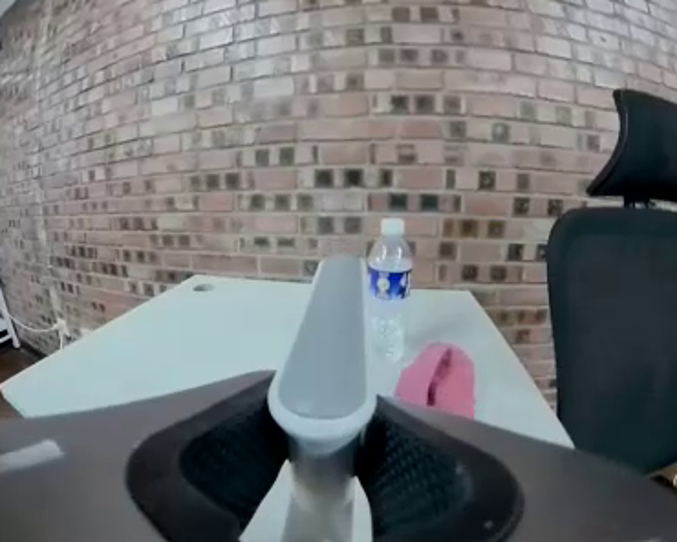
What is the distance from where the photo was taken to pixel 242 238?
28.63 inches

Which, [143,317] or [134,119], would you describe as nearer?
[143,317]

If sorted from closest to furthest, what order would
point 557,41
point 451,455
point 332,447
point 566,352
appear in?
point 451,455 < point 332,447 < point 566,352 < point 557,41

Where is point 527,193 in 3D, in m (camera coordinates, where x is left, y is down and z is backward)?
(-0.461, -0.179, -0.578)

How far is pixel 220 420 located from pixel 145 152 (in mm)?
926

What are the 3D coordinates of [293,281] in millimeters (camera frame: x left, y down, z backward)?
(121, 28, -741)

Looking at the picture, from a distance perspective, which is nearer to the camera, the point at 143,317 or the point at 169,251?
the point at 143,317

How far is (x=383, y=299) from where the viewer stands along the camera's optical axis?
1.225 feet

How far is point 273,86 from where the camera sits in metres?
0.588

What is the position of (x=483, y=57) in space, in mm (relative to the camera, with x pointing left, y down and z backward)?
(-349, -491, -493)

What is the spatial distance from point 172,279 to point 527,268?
1.032m

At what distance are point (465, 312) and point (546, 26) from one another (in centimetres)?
73.9

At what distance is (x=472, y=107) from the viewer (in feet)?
1.764

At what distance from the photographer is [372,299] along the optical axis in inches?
15.14

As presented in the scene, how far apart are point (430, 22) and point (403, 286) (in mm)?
628

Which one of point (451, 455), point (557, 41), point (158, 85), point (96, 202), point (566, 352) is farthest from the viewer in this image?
point (96, 202)

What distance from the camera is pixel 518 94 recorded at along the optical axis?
50.7 centimetres

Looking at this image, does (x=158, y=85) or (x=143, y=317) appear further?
(x=158, y=85)

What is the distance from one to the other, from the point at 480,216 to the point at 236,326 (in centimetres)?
59.6

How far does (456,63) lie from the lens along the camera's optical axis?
20.05 inches

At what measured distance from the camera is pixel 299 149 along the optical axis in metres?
0.630

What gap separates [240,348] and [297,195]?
396 millimetres

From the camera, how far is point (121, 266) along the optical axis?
2.733 feet
